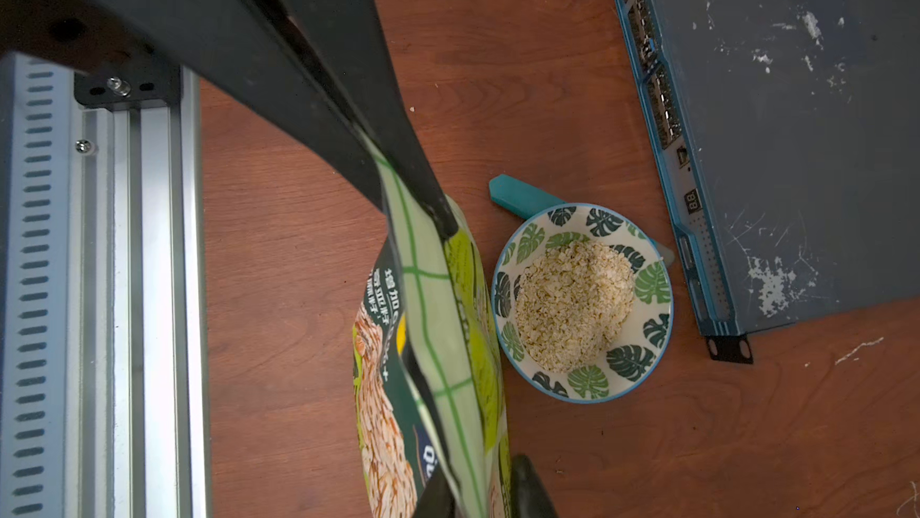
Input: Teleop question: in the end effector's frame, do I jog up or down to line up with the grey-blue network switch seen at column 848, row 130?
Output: Up.
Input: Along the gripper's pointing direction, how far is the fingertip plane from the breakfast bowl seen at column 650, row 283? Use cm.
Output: 16.6 cm.
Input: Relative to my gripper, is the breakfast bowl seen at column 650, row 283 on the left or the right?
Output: Right.
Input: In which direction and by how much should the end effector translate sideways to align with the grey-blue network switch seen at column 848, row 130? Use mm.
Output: Right: 290 mm.
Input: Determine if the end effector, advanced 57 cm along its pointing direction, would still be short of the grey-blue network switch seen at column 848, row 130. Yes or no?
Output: No.
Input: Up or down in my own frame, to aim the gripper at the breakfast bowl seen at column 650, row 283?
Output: Down.
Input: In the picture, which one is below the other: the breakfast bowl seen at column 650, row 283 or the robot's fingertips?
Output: The robot's fingertips.
